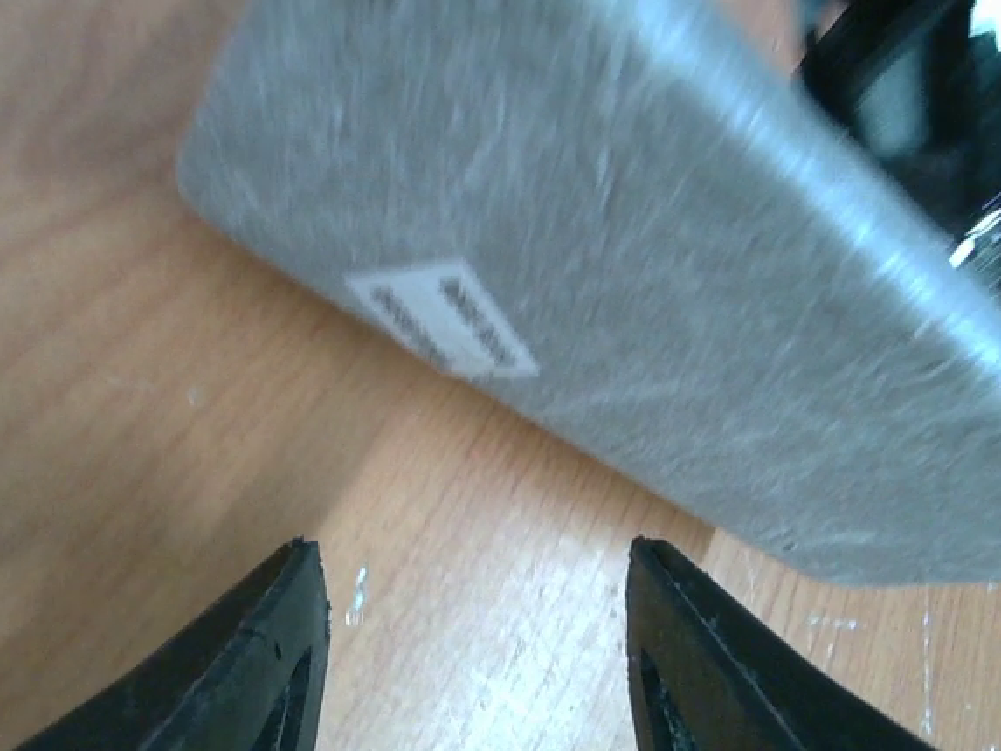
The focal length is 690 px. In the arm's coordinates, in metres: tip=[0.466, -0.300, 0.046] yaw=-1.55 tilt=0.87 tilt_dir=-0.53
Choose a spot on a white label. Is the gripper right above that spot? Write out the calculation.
White label: at (439, 313)
Going straight down, the gripper lands at: (378, 572)
Error right in the image ≈ -0.007 m, ignoring height (the point only appears right of the landing spot because of the viewpoint)
Error up in the image ≈ 0.037 m
Image right, in the arm's axes = (cos(yaw), sin(yaw)) = (cos(-1.55), sin(-1.55)) = (0.021, -1.000)
Image up, in the arm's axes = (-sin(yaw), cos(yaw)) = (1.000, 0.021)
Move = error right × image right + error up × image up = -0.007 × (0.021, -1.000) + 0.037 × (1.000, 0.021) = (0.037, 0.008) m
New position = tip + move = (0.466, -0.300) + (0.037, 0.008) = (0.503, -0.292) m
Distance to move = √(0.037² + 0.008²) = 0.038 m
Lined up (within 0.02 m)? 0.038 ≥ 0.02, so no
